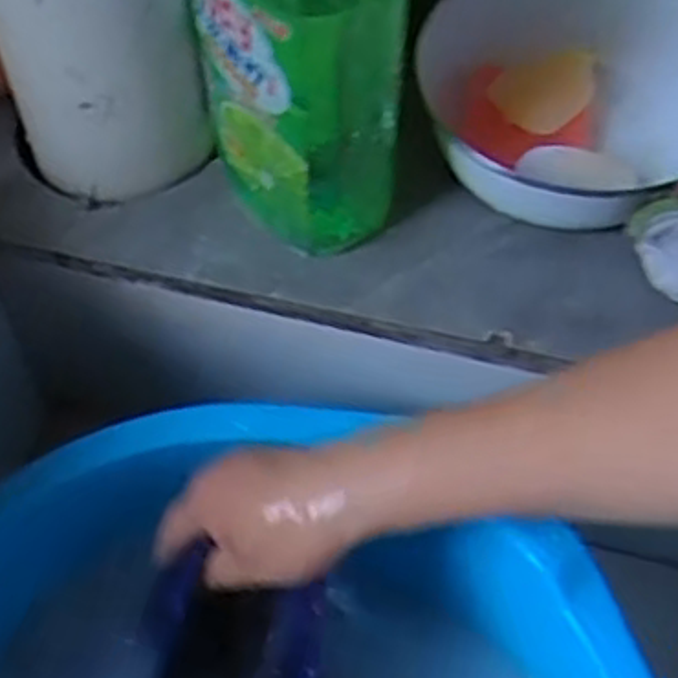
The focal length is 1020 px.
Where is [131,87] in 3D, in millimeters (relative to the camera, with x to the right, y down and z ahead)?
(-99, -120, 474)

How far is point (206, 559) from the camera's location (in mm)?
486

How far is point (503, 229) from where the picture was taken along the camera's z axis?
1.709 feet

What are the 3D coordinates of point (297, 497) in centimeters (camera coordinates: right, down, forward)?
(-1.8, 6.8, 44.8)

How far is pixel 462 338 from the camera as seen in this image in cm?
49.5

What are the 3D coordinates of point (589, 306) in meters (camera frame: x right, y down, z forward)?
(0.119, -0.016, 0.501)

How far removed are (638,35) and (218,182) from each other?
235 mm

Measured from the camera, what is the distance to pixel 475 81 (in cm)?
53.9

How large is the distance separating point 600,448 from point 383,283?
154 mm

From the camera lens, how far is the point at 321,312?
505mm

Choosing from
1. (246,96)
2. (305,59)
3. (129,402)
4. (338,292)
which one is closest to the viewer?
(305,59)

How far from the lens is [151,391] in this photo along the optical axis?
2.091ft

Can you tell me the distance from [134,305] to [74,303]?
1.69 inches

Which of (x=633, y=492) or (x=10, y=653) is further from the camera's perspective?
(x=10, y=653)

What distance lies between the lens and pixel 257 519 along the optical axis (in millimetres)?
458

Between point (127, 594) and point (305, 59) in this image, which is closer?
point (305, 59)

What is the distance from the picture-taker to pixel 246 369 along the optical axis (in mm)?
582

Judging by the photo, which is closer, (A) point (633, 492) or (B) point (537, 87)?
(A) point (633, 492)

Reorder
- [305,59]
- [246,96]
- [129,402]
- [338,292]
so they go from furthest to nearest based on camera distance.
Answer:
[129,402], [338,292], [246,96], [305,59]

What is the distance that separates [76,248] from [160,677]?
0.715 ft

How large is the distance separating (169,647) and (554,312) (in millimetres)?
251

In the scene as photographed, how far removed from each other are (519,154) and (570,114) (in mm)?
32

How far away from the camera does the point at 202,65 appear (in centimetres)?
47.9
